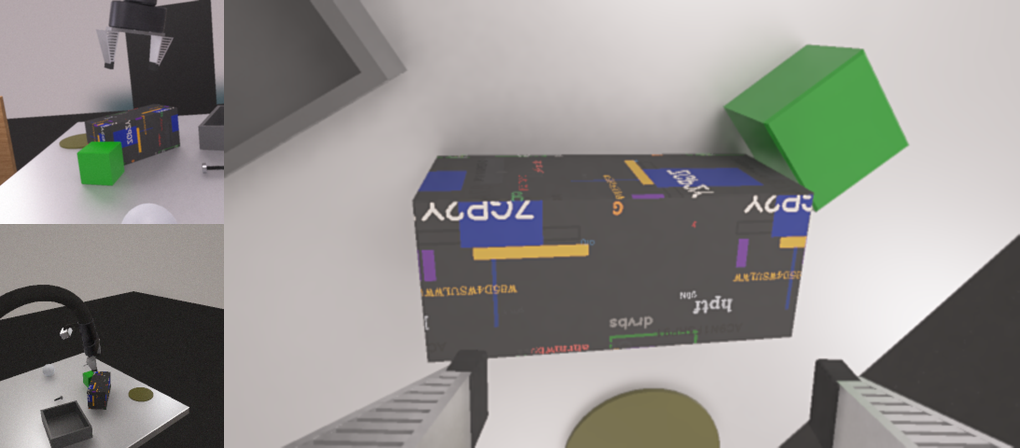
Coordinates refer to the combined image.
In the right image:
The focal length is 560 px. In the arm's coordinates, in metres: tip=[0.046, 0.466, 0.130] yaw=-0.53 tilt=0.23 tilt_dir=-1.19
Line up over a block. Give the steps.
Block: at (820, 119)
Spot straight below the gripper: (604, 267)
Gap right in the picture: about 0.099 m
Gap up in the picture: about 0.055 m
Picture right, in the arm's axes = (cos(yaw), sin(yaw)) = (cos(-0.53), sin(-0.53)) = (0.863, -0.506)
Picture up, in the arm's axes = (-sin(yaw), cos(yaw)) = (0.506, 0.863)
Move = gap right * picture right + gap up * picture up = 0.099 * (0.863, -0.506) + 0.055 * (0.506, 0.863) = (0.113, -0.003) m
Target = tip + move = (0.046, 0.466) + (0.113, -0.003) = (0.159, 0.463) m
Distance to move = sqrt(0.113^2 + (-0.003)^2) = 0.113 m
Lined up to begin with (within 0.02 m)? 0.113 >= 0.02, so no
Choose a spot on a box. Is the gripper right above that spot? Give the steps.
Box: at (606, 252)
Spot straight below the gripper: (604, 267)
Gap right in the picture: about 0.000 m
Gap up in the picture: about 0.007 m
Picture right, in the arm's axes = (cos(yaw), sin(yaw)) = (cos(-0.53), sin(-0.53)) = (0.863, -0.506)
Picture up, in the arm's axes = (-sin(yaw), cos(yaw)) = (0.506, 0.863)
Move = gap right * picture right + gap up * picture up = 0.000 * (0.863, -0.506) + 0.007 * (0.506, 0.863) = (0.004, 0.006) m
Target = tip + move = (0.046, 0.466) + (0.004, 0.006) = (0.050, 0.472) m
Distance to move = sqrt(0.004^2 + 0.006^2) = 0.007 m
Lined up (within 0.02 m)? 0.007 < 0.02, so yes
